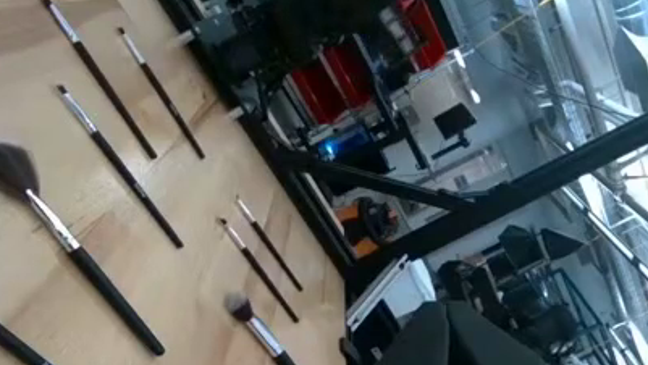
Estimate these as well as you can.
Horizontally, the slim makeup brush located at 2,163 is offset from the gripper to the left.
To point right at the thin brush located at 49,5, I need to shift 0.281 meters to the left and 0.088 meters up.
Measured from the camera, the thin brush located at 49,5 is 0.397 meters away.
The TCP must translate sideways to align with the silver ferrule located at 46,215, by 0.212 meters to the left.
The camera depth at the silver ferrule located at 46,215 is 0.295 meters.
